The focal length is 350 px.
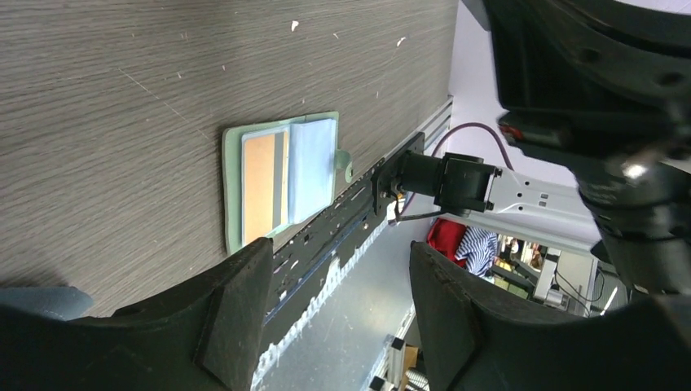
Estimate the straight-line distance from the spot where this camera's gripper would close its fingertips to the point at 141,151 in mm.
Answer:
130

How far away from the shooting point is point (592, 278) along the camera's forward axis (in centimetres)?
91.2

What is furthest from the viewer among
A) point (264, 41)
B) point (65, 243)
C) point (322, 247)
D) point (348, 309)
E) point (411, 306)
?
point (411, 306)

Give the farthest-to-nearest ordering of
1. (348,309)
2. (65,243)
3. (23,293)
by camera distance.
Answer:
1. (348,309)
2. (65,243)
3. (23,293)

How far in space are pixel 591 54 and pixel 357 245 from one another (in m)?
0.384

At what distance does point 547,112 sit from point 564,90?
0.52 inches

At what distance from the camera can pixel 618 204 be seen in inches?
7.01

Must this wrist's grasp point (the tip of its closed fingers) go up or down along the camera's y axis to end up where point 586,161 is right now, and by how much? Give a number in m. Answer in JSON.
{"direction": "up", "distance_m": 0.035}

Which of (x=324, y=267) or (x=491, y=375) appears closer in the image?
(x=491, y=375)

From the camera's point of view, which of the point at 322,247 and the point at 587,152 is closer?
the point at 587,152

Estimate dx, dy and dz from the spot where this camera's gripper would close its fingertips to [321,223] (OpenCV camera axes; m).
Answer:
(-0.025, 0.011, 0.250)

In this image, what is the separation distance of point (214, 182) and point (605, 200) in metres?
0.239

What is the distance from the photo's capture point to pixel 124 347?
4.9 cm

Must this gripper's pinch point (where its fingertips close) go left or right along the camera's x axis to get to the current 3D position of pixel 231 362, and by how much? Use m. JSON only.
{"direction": "left", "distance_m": 0.027}

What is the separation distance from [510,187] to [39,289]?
1.584 ft

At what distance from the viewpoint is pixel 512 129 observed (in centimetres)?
20.0

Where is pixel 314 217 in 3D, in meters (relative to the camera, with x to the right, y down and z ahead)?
(-0.033, 0.022, 0.385)

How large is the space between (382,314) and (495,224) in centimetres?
36.4

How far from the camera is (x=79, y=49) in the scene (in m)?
0.160

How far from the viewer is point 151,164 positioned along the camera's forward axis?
20.4cm

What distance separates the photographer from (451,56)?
71.1cm

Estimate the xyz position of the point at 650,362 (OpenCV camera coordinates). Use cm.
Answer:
(3.0, 1.6, 3.5)

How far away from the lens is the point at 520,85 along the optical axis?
197mm

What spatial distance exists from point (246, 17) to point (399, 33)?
279mm

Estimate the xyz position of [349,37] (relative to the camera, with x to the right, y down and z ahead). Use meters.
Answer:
(0.004, -0.164, 0.358)

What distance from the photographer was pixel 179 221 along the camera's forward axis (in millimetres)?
231

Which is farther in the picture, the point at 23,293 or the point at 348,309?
the point at 348,309
